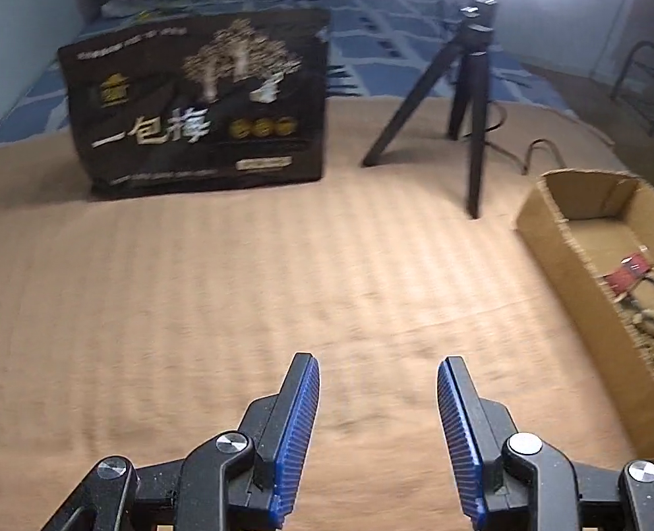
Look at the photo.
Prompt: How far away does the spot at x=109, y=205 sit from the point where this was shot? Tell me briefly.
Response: Roughly 13.6 inches.

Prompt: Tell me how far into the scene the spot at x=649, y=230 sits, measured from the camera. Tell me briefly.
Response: About 13.3 inches from the camera.

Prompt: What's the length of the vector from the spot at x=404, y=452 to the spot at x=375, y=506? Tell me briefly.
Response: Straight line: 1.5 inches.

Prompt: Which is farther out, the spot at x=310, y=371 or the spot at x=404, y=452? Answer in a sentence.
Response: My answer is the spot at x=404, y=452.

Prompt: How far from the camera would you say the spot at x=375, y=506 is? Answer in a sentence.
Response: The depth is 8.1 inches.

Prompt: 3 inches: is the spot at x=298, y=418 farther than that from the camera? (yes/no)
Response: yes

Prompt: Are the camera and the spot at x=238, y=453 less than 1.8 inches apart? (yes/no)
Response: no

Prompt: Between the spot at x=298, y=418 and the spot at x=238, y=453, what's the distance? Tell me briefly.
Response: About 0.8 inches, straight-line.

